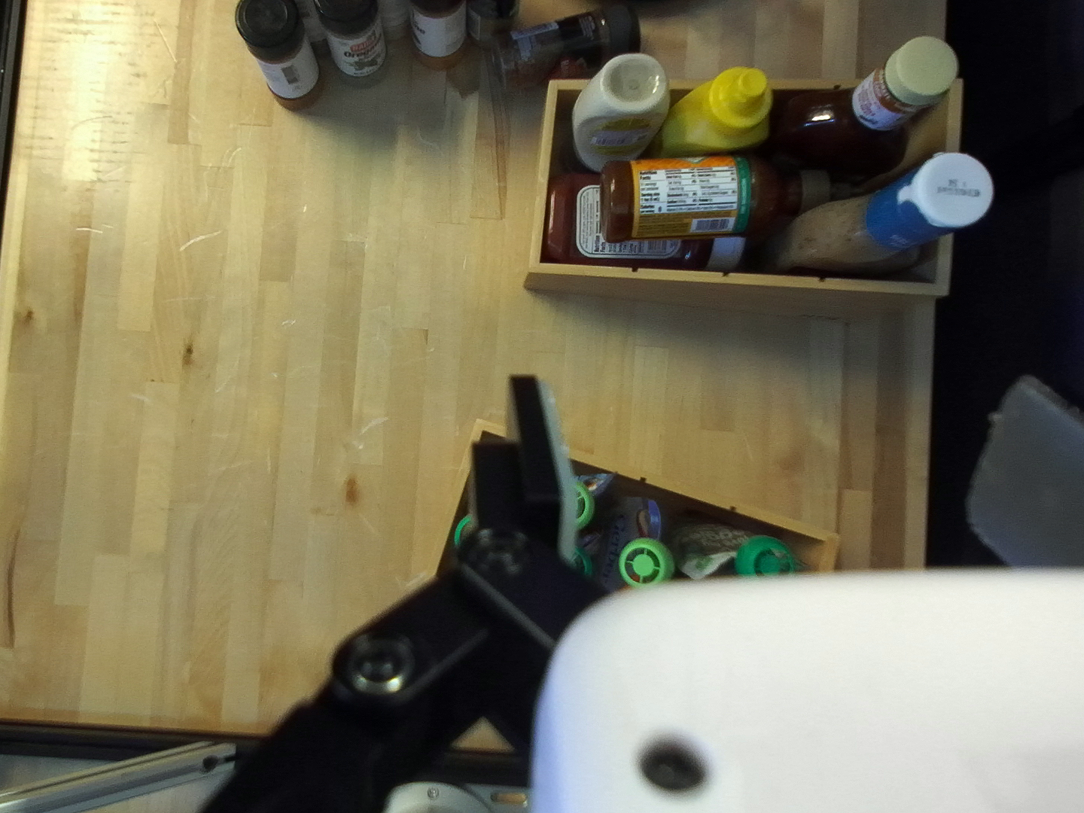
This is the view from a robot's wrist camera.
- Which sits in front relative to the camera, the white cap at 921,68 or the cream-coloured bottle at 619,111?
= white cap
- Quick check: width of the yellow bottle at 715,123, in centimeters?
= 4.5
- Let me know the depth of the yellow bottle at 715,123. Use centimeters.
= 51.1
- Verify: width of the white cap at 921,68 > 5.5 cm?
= No
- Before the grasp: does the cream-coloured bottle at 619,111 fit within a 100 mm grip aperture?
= Yes
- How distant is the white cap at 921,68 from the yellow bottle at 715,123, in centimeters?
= 11.7
